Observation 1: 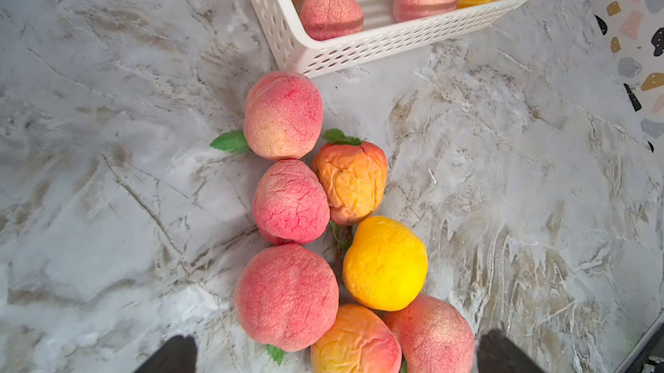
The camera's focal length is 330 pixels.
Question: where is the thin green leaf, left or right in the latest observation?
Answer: Left

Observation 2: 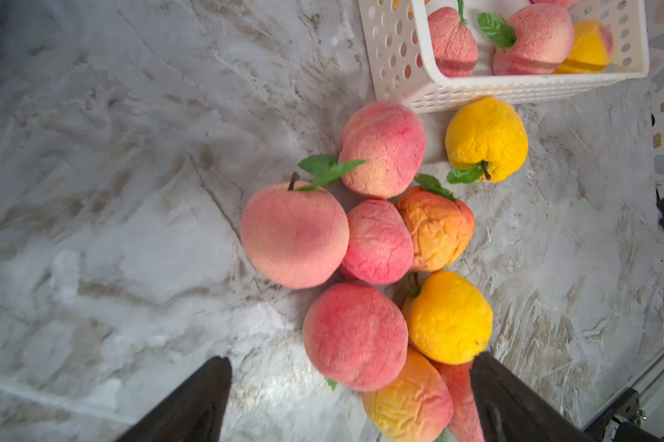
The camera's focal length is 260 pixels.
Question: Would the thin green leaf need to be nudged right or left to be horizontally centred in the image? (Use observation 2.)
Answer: Left

